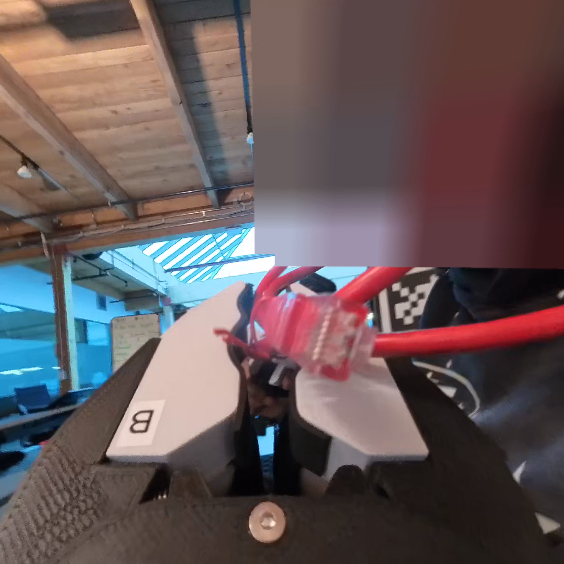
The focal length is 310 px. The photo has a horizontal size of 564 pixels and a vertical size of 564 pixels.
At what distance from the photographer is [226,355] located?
0.280 feet

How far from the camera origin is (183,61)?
2785mm

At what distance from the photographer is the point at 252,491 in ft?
0.565

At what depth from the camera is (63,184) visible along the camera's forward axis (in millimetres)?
4030

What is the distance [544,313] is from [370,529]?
57mm

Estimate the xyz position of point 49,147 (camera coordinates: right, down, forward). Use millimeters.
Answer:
(-2527, -1421, 3393)

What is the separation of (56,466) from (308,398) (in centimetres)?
5.4

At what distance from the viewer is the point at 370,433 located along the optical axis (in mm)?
65

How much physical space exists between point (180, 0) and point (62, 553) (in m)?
3.140

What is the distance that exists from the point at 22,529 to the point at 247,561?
0.039 metres

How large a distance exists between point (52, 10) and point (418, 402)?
3331 mm

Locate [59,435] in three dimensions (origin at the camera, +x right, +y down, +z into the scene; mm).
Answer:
(-48, 33, 62)

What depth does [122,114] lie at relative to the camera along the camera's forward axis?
3.186 metres

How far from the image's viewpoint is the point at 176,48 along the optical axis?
8.754 ft

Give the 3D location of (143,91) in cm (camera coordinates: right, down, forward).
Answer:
(-129.4, -173.1, 299.5)

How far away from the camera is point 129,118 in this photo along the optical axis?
3.249 m

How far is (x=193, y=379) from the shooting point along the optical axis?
0.254ft

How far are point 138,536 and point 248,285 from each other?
0.286 ft
